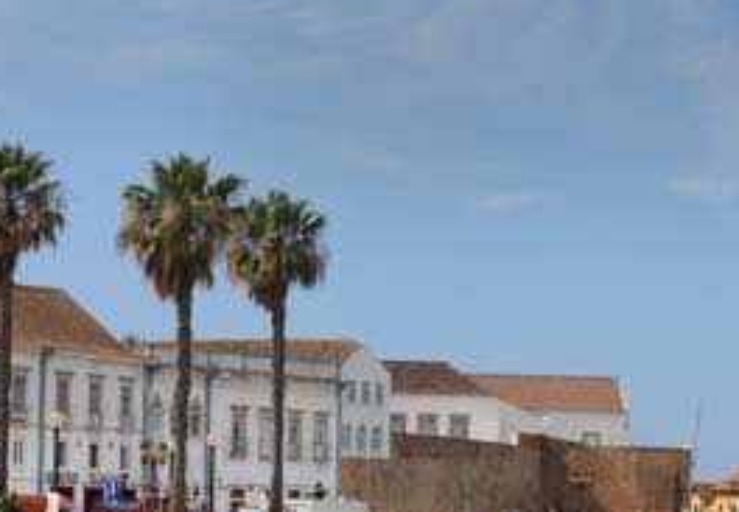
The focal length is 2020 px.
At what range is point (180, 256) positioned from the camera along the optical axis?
61.3m

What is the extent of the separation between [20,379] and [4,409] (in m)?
18.9

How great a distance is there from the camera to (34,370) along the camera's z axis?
7620cm

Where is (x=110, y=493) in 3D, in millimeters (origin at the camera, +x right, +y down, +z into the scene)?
(-8919, 8192, 69276)

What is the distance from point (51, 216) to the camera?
191 feet

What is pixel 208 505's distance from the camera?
7605 cm

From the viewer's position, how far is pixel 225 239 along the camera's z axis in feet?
206

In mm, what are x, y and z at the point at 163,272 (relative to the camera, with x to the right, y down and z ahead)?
(-6227, 518, 61276)

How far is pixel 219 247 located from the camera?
205 feet

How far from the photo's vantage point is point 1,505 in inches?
1975

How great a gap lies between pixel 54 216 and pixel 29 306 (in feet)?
72.4

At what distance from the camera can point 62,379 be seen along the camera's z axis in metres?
77.5

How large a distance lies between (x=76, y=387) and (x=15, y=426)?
3.71 metres

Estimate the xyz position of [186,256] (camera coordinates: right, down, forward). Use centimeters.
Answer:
(-555, 1, 6136)

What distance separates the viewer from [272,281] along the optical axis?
69257mm
